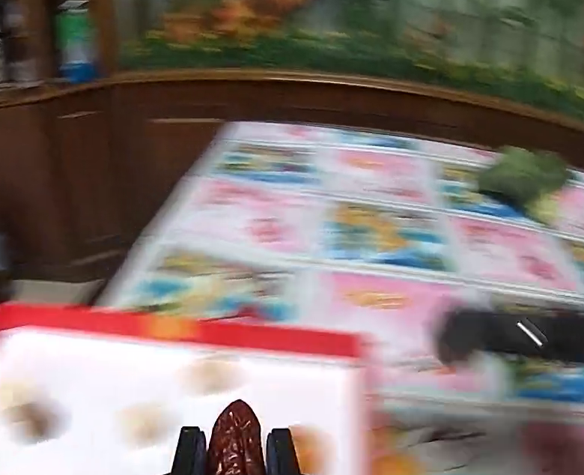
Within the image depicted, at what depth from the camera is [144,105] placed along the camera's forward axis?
143.1 centimetres

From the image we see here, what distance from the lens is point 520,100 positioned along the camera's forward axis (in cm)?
135.2

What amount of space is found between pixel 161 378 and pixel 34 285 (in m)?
1.58

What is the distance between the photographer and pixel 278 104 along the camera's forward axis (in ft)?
4.61

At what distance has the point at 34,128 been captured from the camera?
1.31 metres

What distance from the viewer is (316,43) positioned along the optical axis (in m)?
1.39

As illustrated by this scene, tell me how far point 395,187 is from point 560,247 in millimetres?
227

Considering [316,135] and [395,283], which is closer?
[395,283]

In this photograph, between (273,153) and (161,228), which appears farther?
(273,153)

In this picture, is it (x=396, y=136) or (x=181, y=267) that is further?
(x=396, y=136)

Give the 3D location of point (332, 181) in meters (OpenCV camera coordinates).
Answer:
(0.052, -0.073, 0.594)

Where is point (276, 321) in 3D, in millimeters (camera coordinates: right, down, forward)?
(-12, 65, 354)

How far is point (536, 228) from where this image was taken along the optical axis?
53.9 cm

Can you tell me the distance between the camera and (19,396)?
249 millimetres

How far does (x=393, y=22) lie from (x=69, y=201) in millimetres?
1237

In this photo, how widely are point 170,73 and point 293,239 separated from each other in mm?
1117

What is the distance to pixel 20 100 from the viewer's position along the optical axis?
1263 millimetres
